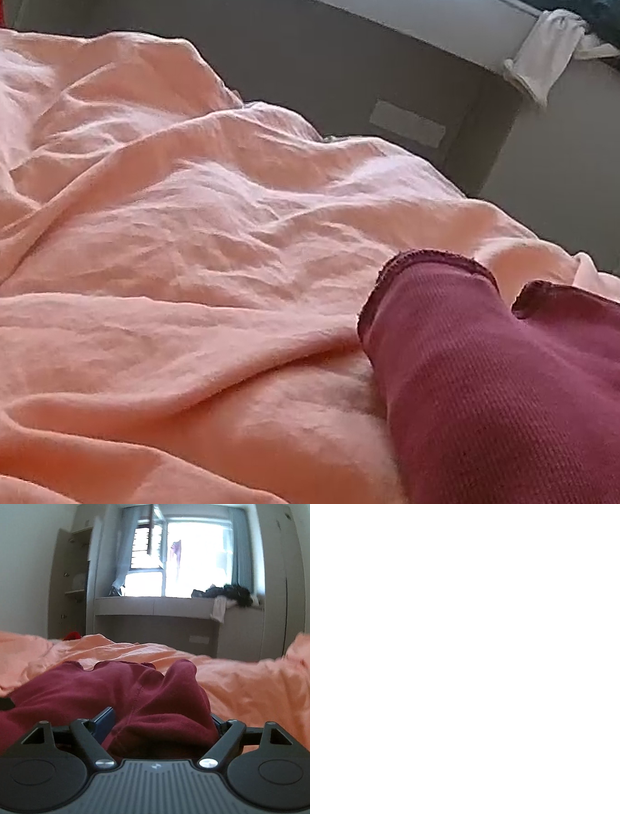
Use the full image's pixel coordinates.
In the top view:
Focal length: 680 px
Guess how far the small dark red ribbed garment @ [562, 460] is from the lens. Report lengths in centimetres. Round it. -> 14 cm
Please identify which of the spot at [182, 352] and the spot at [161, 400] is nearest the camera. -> The spot at [161, 400]
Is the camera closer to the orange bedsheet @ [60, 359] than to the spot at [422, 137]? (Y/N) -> Y
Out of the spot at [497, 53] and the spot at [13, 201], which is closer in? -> The spot at [13, 201]
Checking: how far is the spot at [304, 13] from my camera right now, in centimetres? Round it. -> 211 cm
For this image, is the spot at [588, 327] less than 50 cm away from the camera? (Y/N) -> Y
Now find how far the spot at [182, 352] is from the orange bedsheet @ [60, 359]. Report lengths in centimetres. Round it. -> 4 cm
